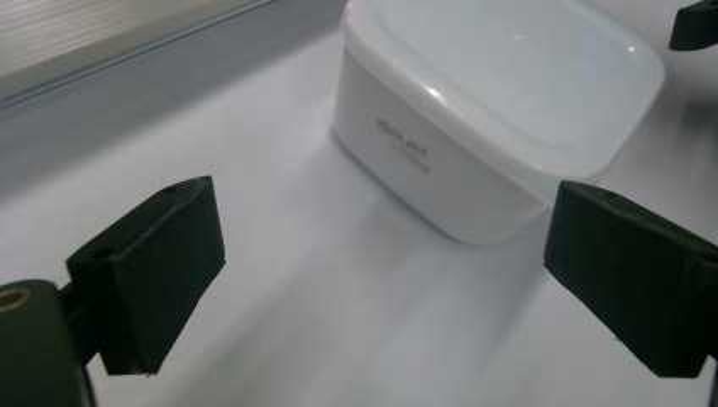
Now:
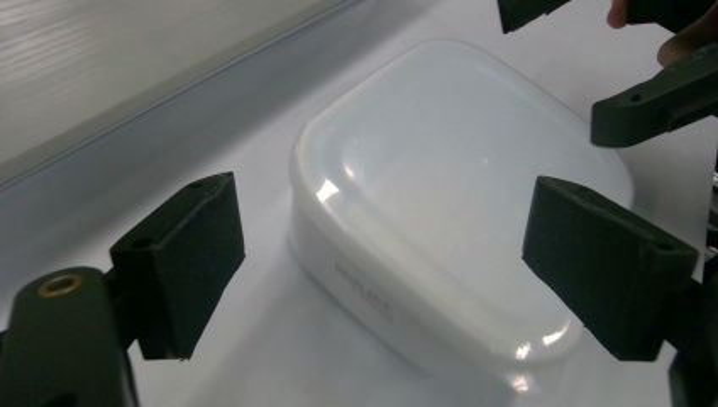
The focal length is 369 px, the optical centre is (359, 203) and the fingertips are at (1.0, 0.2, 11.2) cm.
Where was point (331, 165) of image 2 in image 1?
[376, 20]
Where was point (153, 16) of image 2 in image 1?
out of view
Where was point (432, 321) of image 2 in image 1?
[468, 142]
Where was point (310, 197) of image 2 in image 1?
[358, 40]
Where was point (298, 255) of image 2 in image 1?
[340, 133]
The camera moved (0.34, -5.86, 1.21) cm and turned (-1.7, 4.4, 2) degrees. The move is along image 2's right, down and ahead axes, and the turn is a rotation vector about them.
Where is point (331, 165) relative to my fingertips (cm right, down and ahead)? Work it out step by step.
Same point in image 1: (376, 20)
Lens distortion: small
Corrected for the turn = (376, 20) rotated by (1.7, -4.4, -2) degrees = (341, 6)
Shift in y = 6 - 165 = -159 px
Pixels from centre = 6 - 203 = -197 px
Depth = (focal length · move down - pixels from centre · move ahead) / shift = (369 · (-5.86) - (-197) · 1.21) / (-159) = (-2162.34 - (-238.37)) / (-159) = -1923.97 / (-159) = 12.1 cm
Right of the camera = (x - centre x) · depth / focal length = (331 - 359) · 12.1 / 369 = -0.9 cm
Down from the camera = (y - centre y) · depth / focal length = (165 - 203) · 12.1 / 369 = -1.2 cm
Offset = (right, down, depth) - fingertips = (-0.9, -1.2, 12.1) - (1.0, 0.2, 11.2) = (-1.9, -1.4, 0.9) cm
Between the fingers? maybe
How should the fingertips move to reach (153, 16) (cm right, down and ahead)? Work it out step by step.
Same point in image 1: out of view, so can't triangulate
Depth ≈ 20.4 cm
Right of the camera ≈ -11.5 cm
Down from the camera ≈ -10.5 cm
Offset = (right, down, depth) - fingertips = (-11.5, -10.5, 20.4) - (1.0, 0.2, 11.2) = (-12.5, -10.7, 9.2) cm
Between the fingers? no
